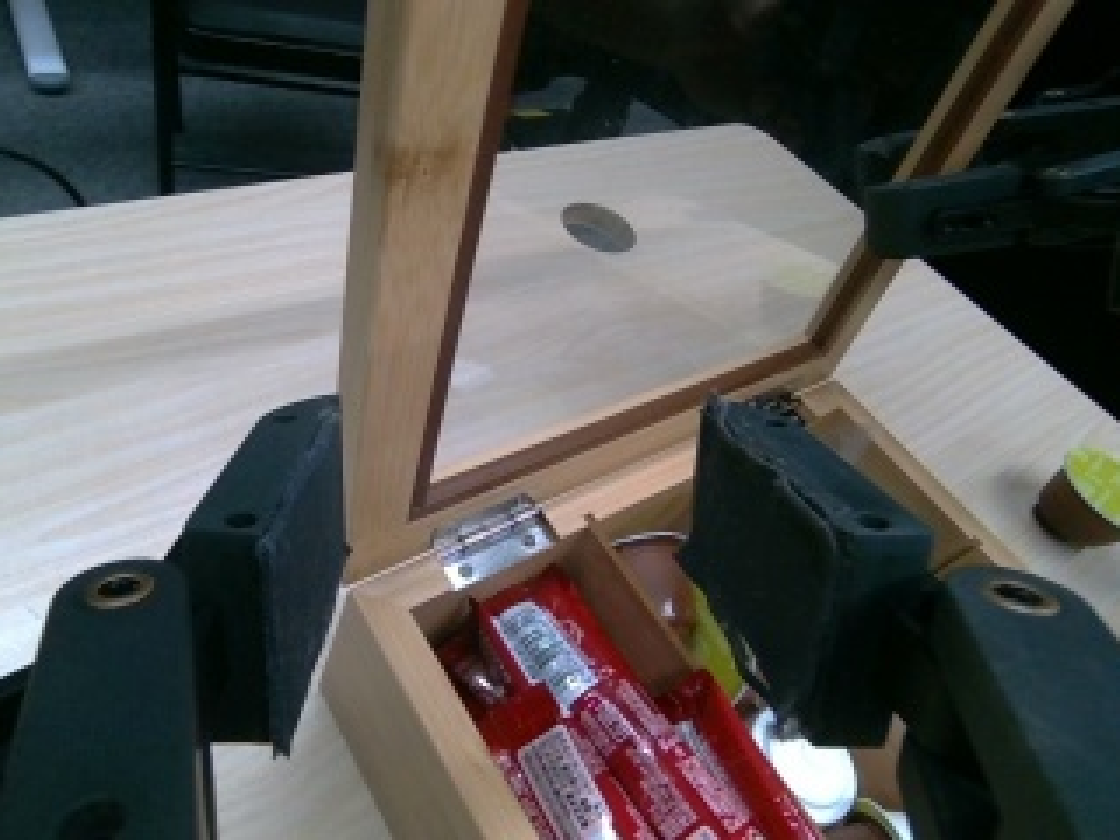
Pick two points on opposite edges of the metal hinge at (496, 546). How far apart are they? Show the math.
True span ≈ 1.8 cm
Opposite edges: (481, 511), (506, 569)
Span in the image = √((506 − 481)² + (569 − 511)²) = 63 px
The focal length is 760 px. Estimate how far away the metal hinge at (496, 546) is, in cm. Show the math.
Depth = focal length × true span ÷ span in the image = 760 × 1.8 ÷ 63 = 21.7 cm
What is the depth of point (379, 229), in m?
0.142
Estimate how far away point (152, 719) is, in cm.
5.3
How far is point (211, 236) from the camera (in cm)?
38.6
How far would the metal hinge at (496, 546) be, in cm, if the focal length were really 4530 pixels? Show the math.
Depth = focal length × true span ÷ span in the image = 4530 × 1.8 ÷ 63 = 129.4 cm
